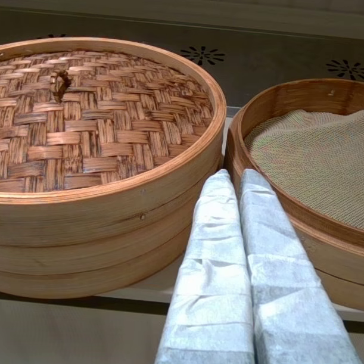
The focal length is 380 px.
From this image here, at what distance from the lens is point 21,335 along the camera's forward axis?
0.385 meters

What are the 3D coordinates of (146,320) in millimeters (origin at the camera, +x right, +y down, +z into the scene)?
(-31, 126, 345)

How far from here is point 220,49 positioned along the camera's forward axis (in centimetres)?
70.4

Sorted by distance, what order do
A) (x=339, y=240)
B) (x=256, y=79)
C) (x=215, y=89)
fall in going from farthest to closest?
(x=256, y=79) → (x=215, y=89) → (x=339, y=240)

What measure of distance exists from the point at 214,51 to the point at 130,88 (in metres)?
0.396

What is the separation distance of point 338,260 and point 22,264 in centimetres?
23.1

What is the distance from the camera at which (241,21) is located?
2.714ft

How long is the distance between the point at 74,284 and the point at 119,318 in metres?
0.072

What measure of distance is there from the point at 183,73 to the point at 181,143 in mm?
130

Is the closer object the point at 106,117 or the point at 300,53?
the point at 106,117

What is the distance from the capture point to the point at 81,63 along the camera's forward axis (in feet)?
1.303

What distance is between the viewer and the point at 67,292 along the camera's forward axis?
0.989 feet

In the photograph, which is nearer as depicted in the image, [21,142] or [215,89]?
[21,142]

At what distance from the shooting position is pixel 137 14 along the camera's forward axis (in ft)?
2.765

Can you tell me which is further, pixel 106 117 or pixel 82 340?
pixel 82 340

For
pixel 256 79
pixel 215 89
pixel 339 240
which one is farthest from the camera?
pixel 256 79

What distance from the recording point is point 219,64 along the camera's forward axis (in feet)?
2.160

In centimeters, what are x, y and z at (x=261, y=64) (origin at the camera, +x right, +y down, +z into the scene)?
(13.8, -20.2, 66.1)

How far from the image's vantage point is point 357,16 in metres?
0.808

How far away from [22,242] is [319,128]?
1.087 feet

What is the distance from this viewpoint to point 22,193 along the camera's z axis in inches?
9.50

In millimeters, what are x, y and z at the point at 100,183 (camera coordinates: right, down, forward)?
(-55, 1, 265)

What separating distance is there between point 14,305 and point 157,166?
0.194 meters
